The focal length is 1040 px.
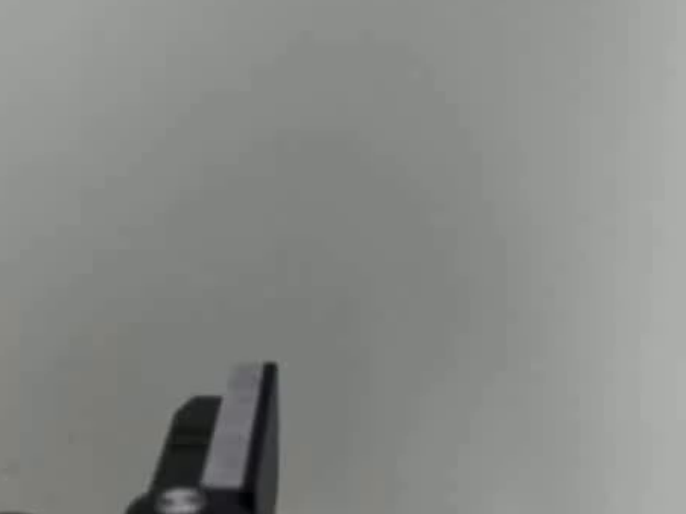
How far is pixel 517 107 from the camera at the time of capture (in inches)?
11.76

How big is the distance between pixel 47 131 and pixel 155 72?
0.03 meters

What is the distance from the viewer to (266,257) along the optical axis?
0.30 meters

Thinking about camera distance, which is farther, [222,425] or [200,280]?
[200,280]

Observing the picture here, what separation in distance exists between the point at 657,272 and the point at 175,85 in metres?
0.16

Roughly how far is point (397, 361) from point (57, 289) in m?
0.10

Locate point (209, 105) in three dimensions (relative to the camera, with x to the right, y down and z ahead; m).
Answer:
(-0.036, -0.040, 0.280)

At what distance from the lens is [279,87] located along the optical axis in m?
0.28

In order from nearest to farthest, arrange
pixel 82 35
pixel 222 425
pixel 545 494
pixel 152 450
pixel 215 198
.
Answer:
pixel 222 425
pixel 82 35
pixel 215 198
pixel 152 450
pixel 545 494

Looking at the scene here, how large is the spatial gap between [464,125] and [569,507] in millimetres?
144

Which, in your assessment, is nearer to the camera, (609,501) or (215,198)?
(215,198)

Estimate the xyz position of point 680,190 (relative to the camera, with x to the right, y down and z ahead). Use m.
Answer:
(0.103, -0.020, 0.321)

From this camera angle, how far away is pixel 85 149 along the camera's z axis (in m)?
0.28

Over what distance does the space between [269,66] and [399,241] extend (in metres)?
0.06

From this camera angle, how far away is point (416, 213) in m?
0.30

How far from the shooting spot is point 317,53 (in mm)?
281

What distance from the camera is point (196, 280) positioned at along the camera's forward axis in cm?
29.7

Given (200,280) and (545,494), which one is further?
(545,494)

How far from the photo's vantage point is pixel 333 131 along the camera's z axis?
29.0 cm

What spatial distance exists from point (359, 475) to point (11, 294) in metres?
0.12

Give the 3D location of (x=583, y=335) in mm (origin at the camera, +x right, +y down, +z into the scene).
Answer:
(76, 25, 332)

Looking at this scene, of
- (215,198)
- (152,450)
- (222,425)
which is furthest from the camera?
(152,450)

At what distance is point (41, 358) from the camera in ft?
0.97
